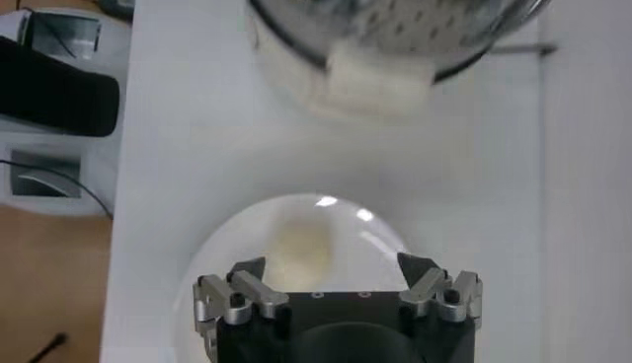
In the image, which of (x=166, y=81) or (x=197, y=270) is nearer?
(x=197, y=270)

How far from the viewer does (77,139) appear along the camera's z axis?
0.850 metres

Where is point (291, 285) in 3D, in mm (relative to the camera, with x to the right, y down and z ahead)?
(-34, 124, 411)

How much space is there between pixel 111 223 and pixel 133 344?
0.812 metres

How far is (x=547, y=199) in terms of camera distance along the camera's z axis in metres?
0.472

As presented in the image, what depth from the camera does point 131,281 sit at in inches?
15.43

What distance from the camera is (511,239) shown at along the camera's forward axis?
1.520 feet

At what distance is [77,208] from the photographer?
2.883ft

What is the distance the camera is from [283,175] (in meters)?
0.429

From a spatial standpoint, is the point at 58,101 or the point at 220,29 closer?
the point at 220,29

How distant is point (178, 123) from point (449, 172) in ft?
1.226

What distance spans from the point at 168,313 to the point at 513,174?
506 mm

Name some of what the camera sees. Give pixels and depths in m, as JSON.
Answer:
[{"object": "plate", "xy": [379, 237], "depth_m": 0.418}]

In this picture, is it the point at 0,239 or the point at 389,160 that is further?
the point at 0,239

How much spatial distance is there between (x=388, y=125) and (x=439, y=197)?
124 millimetres

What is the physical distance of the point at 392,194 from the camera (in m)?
0.447

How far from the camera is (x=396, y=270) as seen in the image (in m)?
0.422

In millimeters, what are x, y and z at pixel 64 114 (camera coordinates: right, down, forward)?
(-622, -178, 788)
